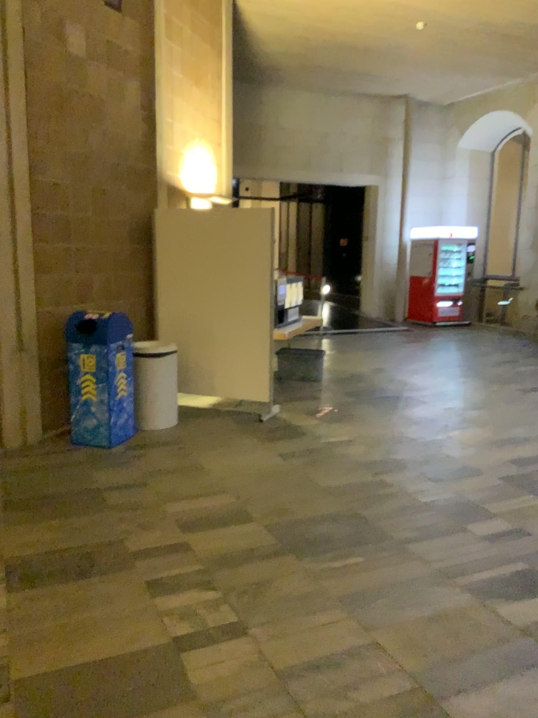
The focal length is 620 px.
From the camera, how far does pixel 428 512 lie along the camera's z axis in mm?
3754

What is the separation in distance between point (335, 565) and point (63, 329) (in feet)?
9.86

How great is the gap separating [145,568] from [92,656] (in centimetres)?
66

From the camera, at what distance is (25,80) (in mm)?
4545

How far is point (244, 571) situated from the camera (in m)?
3.04

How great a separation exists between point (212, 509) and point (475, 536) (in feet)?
4.95

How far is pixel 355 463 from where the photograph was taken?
457 centimetres

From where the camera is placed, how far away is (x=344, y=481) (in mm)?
4246

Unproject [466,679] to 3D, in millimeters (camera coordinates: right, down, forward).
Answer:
(720, 1168, 2288)

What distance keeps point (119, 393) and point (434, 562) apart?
276cm

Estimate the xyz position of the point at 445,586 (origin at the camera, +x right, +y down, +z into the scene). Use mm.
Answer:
(830, 1063, 2935)

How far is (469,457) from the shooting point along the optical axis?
4646 mm

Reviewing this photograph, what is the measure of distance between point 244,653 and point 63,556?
3.87 ft

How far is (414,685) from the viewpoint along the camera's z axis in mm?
2253

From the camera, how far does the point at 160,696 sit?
86.5 inches

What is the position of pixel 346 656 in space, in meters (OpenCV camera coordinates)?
(0.30, 1.15, 2.42)

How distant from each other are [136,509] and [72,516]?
366 millimetres

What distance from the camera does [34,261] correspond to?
4.82 meters
